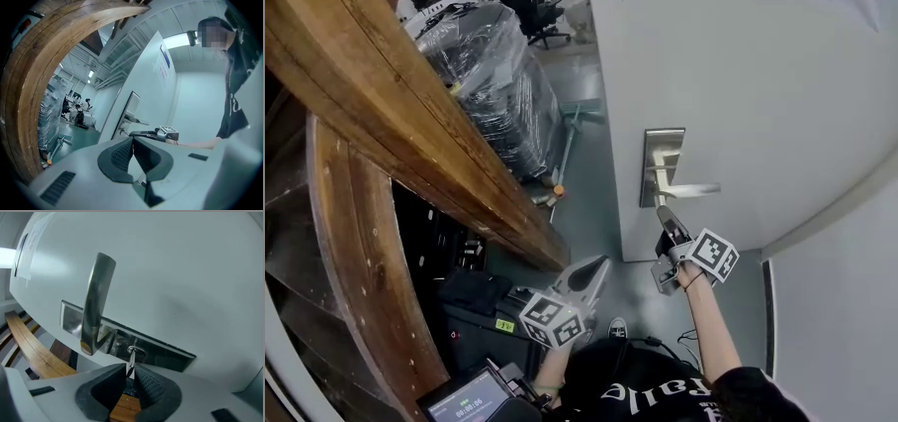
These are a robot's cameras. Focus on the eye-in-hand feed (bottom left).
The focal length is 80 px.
How far is pixel <59, 286> from me, looking through this camera in cm? Tell me briefly.
Depth: 15.4 cm.
Of the handle at <95, 304> and the lock plate at <170, 350>, which one is farther from the camera? Tell me briefly.
My answer is the lock plate.
depth from camera for pixel <60, 310>
Answer in cm. Tell me briefly.
Close to 16.2 cm.
